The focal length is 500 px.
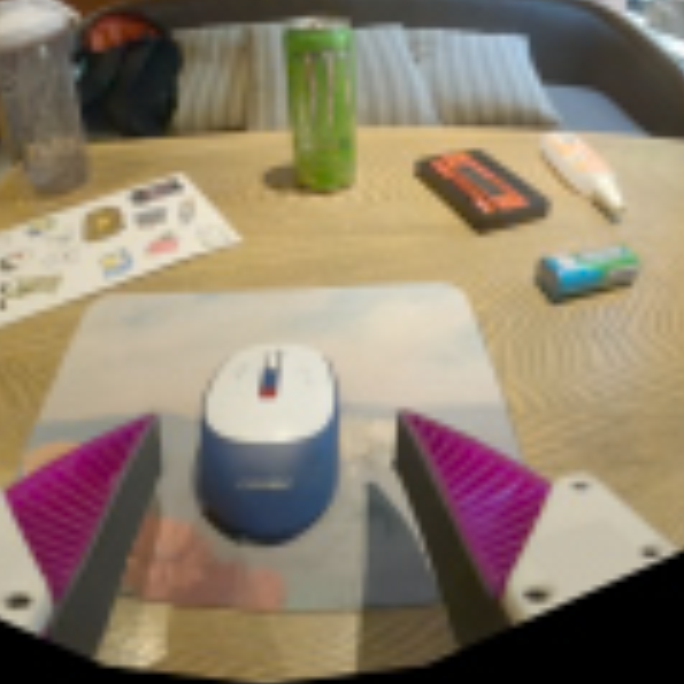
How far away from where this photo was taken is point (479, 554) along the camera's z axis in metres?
0.092

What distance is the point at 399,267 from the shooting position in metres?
0.365

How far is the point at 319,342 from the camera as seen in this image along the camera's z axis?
310 mm

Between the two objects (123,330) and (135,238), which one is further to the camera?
(135,238)

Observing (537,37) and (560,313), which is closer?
(560,313)

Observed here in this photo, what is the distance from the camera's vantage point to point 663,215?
1.353 ft

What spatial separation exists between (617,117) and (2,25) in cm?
135.1

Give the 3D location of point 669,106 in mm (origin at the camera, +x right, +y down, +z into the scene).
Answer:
(879, -524, 978)

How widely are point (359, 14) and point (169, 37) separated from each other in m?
0.575

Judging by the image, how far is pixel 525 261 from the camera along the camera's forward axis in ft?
1.209

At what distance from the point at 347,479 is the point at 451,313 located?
5.44 inches

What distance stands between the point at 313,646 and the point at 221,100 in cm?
123.2

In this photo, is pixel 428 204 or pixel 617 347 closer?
pixel 617 347

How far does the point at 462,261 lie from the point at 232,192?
22.4 cm

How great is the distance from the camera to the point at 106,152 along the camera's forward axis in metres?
0.533

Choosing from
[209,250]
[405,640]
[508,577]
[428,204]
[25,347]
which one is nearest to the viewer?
[508,577]

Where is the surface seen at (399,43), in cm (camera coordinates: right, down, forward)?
(17.7, -77.2, 115.8)

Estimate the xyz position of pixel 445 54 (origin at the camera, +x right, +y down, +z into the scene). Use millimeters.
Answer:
(295, -723, 1138)

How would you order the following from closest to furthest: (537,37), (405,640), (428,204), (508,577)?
(508,577) < (405,640) < (428,204) < (537,37)

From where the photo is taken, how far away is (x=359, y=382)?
28.7 centimetres

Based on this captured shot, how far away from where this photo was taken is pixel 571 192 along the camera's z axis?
445 millimetres

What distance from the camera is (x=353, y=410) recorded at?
10.73 inches
